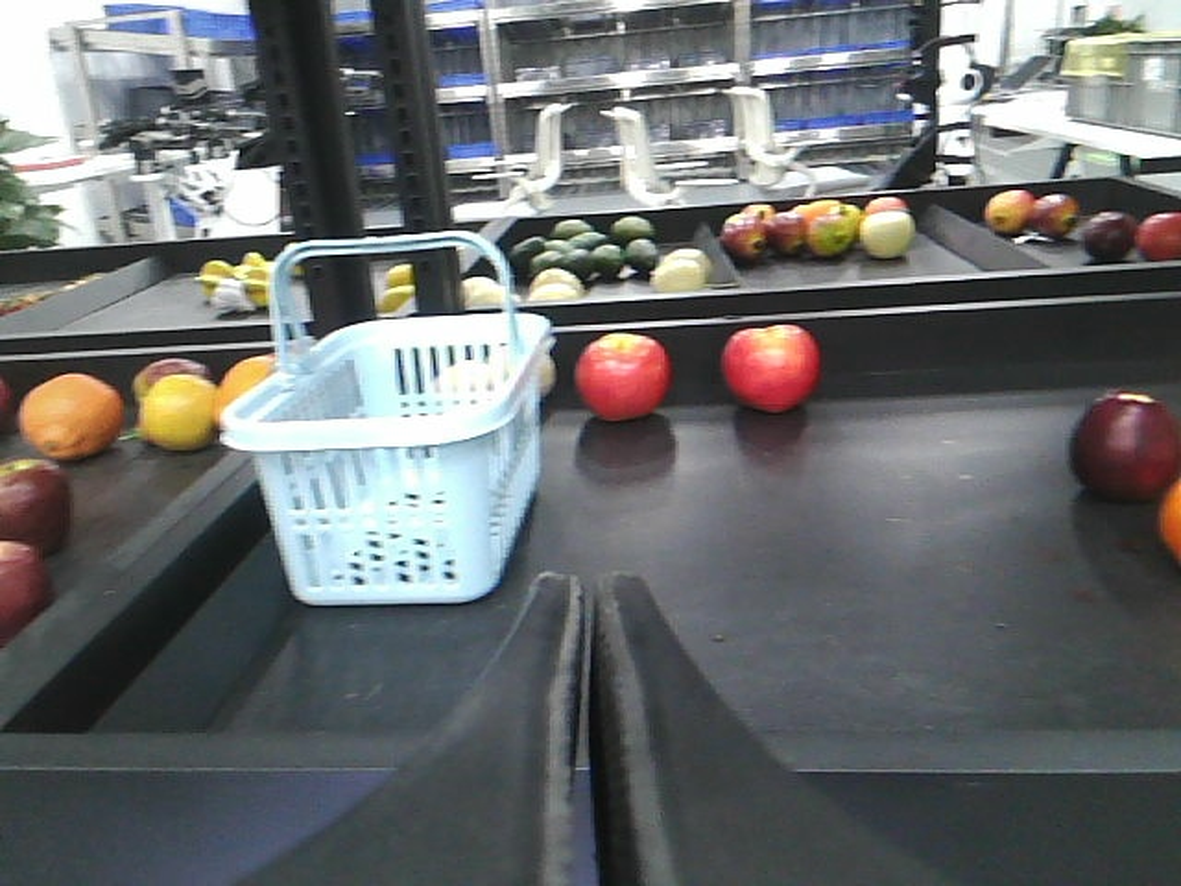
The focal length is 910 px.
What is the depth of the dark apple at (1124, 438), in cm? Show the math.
Physical span ≈ 8.2 cm
Opposite edges: (1124, 392), (1124, 499)
Span in pixels = 499 - 392 = 107 px
Depth = focal length × physical span / span in pixels = 910 × 8.2 / 107 = 69.7 cm
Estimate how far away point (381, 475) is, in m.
0.60
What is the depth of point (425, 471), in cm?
59.7
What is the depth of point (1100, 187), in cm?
169.0
